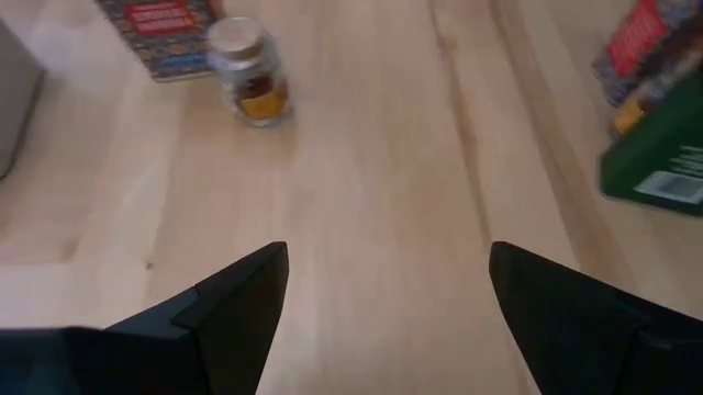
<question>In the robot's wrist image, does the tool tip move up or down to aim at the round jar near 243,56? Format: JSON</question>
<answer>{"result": "up"}</answer>
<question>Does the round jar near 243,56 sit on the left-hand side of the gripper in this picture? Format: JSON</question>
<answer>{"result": true}</answer>
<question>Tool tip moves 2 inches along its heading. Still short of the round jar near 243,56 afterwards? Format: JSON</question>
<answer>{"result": true}</answer>
